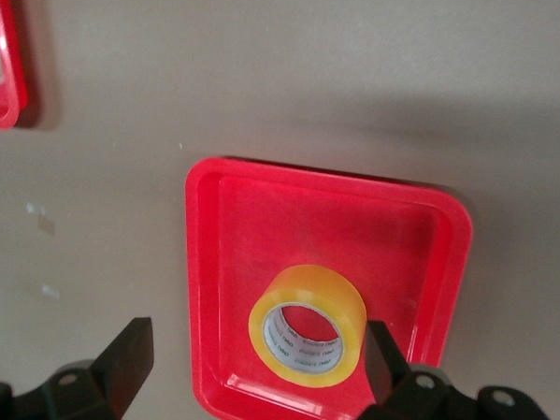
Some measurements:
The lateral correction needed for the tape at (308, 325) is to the right.
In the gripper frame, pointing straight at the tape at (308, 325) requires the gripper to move down.
